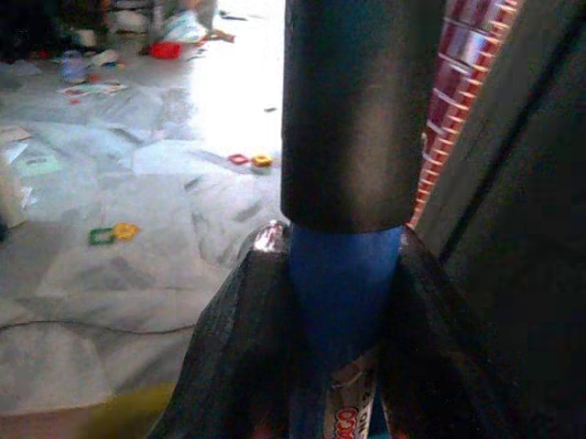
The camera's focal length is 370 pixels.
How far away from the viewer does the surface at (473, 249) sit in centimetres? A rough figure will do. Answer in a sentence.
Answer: From the viewpoint of this photo, the surface at (473, 249) is 71 centimetres away.
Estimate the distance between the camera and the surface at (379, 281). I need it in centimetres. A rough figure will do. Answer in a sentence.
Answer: The camera sees the surface at (379, 281) at a depth of 7 centimetres.
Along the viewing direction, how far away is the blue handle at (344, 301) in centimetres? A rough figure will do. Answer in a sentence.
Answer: The blue handle at (344, 301) lies at roughly 7 centimetres from the camera.
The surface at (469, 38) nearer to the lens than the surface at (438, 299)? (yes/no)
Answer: No.
